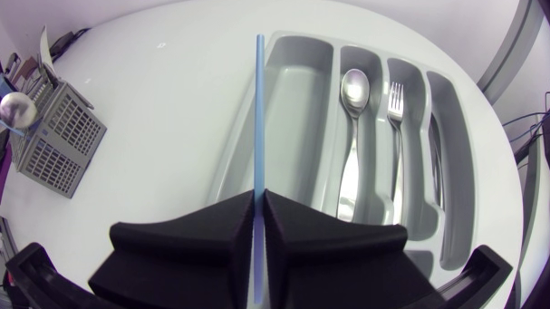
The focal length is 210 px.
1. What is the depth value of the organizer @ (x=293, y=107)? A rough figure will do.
about 0.26 metres
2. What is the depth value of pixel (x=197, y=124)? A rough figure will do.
about 0.25 metres
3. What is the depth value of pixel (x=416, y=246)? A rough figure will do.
about 0.14 metres
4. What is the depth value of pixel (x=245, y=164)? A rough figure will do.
about 0.21 metres
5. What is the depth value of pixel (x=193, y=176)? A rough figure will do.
about 0.22 metres
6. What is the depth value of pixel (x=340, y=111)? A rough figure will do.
about 0.25 metres
